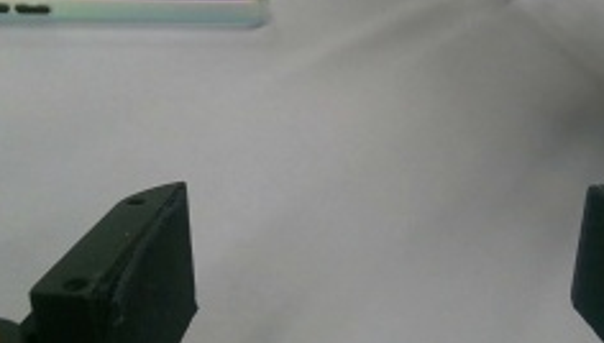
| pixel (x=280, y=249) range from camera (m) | 0.18 |
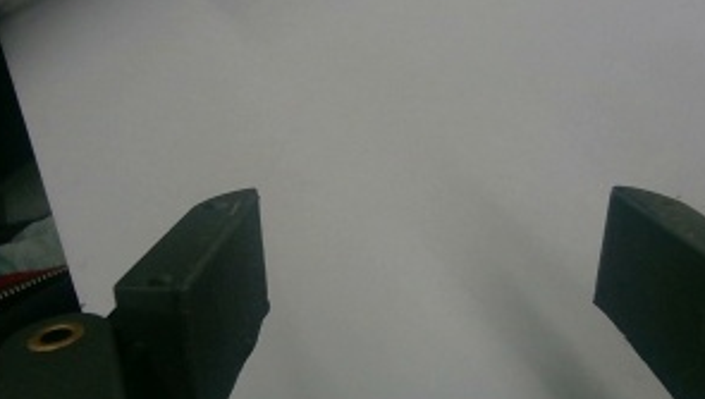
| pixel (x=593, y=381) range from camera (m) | 0.13 |
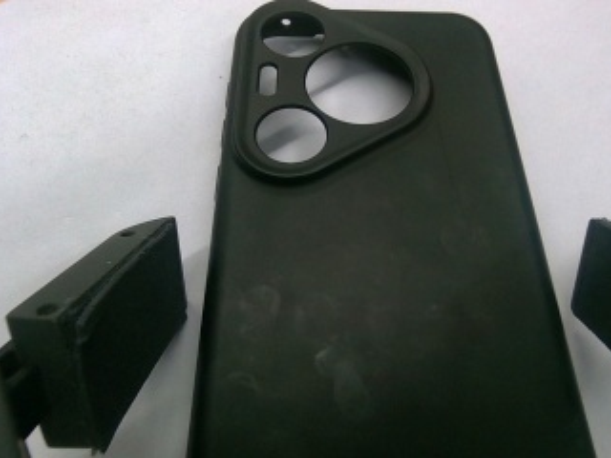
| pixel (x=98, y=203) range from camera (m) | 0.11 |
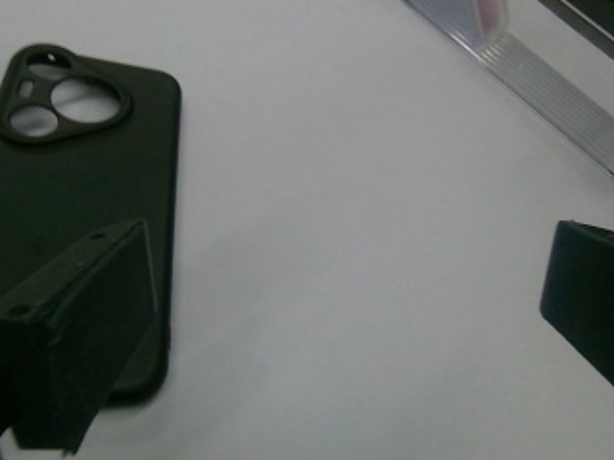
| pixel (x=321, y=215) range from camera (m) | 0.22 |
